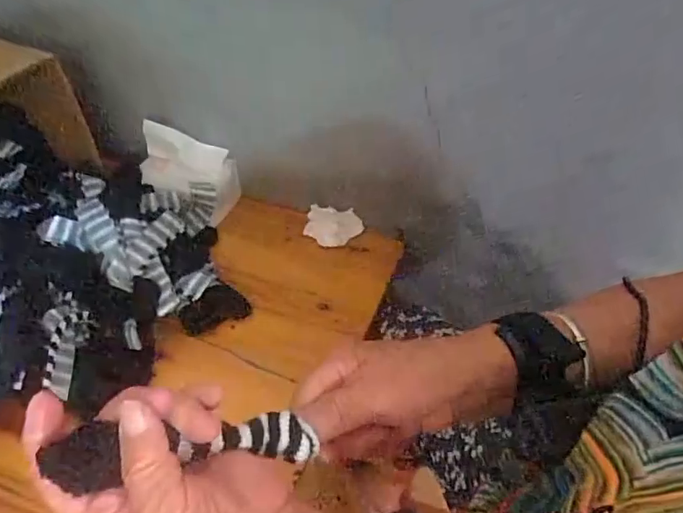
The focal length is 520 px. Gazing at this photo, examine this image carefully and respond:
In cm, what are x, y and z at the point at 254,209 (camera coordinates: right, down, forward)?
(-13.4, -7.2, 79.6)

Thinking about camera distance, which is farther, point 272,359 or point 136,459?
point 272,359

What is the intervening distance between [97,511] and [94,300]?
1.254 feet

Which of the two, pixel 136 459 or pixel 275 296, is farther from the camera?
pixel 275 296

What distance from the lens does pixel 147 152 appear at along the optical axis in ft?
2.391

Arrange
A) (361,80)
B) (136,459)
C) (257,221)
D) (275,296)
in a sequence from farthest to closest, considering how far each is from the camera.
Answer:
(257,221)
(275,296)
(361,80)
(136,459)

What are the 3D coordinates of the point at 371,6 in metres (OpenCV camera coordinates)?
(0.026, -0.218, 0.457)

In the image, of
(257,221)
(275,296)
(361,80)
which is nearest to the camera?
(361,80)

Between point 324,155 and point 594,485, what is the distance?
0.533m

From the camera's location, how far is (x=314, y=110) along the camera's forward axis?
0.637 meters

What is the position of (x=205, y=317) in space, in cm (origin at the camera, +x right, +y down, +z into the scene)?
(-16.7, 7.5, 63.4)

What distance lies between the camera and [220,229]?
2.455 ft

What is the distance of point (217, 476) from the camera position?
25.4 centimetres

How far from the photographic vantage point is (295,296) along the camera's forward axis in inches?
26.35

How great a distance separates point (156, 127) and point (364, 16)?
36.4 centimetres

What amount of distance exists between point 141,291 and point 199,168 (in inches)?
8.54

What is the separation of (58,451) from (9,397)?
406mm

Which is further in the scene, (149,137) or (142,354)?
(149,137)

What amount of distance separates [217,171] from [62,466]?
1.758ft

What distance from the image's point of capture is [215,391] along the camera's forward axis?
1.965 feet

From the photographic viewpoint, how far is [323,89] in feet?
1.958

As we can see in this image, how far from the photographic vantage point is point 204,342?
2.038 feet

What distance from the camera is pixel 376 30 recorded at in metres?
0.498
